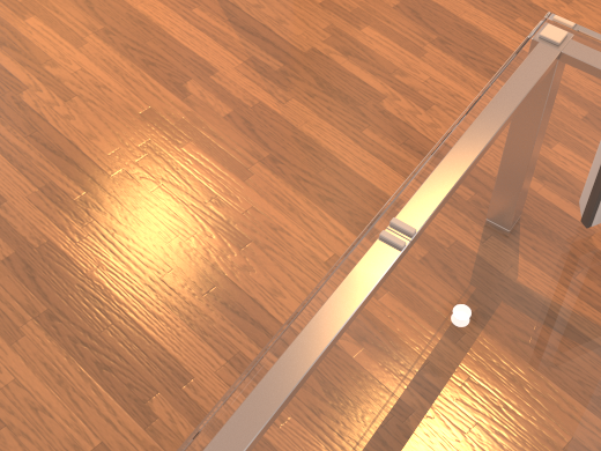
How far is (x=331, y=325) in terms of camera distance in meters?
1.83

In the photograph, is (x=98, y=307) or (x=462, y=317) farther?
(x=98, y=307)

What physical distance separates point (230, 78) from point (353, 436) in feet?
6.02

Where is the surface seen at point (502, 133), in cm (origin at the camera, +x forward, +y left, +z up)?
(214, -43, 19)

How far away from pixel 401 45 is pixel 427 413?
1947 mm

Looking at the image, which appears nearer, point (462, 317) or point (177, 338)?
point (462, 317)

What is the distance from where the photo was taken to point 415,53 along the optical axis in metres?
3.41

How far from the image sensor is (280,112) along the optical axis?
126 inches

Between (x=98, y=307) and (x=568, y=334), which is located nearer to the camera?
(x=568, y=334)

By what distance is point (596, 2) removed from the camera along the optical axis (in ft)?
11.9

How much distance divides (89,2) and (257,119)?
2.64 feet

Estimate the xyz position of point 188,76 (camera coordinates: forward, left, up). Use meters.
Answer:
(3.30, 0.36, 0.48)

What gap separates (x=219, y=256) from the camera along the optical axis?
2853 millimetres

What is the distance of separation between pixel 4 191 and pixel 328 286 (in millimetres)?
1433

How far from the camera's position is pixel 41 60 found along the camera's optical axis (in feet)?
10.9

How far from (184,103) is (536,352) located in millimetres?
1732

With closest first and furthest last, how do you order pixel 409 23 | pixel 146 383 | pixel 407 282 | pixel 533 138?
1. pixel 407 282
2. pixel 533 138
3. pixel 146 383
4. pixel 409 23

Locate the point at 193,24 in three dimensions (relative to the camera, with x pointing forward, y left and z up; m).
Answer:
(3.46, 0.36, 0.68)

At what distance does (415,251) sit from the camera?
1934 mm

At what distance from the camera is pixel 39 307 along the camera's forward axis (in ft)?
8.97

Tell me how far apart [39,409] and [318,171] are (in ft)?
3.42

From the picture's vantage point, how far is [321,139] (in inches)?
124

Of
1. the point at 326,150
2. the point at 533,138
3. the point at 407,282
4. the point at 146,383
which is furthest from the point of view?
the point at 326,150
